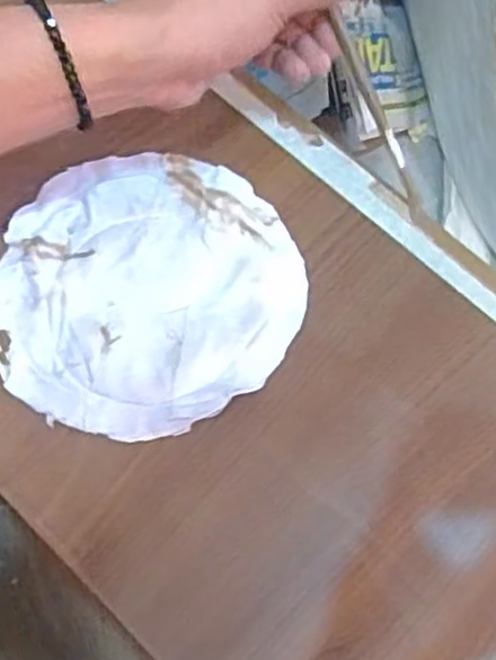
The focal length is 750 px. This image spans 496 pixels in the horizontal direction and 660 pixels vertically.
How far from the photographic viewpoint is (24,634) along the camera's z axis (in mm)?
716

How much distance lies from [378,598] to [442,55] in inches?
22.87

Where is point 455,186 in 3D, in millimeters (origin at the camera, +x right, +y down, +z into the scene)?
(227, -156, 817)

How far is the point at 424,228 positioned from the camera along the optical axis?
0.48 metres

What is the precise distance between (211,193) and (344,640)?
28.0 centimetres

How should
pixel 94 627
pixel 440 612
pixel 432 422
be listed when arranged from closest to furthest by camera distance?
1. pixel 440 612
2. pixel 432 422
3. pixel 94 627

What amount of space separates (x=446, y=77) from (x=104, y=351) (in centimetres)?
51.2

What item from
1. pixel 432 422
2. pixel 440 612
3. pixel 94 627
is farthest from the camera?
pixel 94 627

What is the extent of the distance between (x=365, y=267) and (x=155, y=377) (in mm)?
147

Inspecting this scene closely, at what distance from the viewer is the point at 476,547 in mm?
402

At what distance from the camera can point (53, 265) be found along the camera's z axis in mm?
470

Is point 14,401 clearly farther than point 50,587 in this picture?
No

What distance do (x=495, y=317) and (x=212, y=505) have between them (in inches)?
8.02

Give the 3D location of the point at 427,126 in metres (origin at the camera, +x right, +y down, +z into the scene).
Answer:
(0.212, -0.238, 0.887)

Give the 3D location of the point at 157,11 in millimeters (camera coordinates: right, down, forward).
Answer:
(-42, -151, 371)

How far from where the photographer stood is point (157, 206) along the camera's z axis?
0.48 m

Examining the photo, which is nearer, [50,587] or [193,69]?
[193,69]

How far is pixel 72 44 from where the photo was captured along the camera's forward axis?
0.37 meters

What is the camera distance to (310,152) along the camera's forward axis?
0.50 meters

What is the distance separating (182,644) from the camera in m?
0.40

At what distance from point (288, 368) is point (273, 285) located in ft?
0.17

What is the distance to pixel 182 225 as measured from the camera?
476 mm

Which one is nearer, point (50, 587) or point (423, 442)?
point (423, 442)
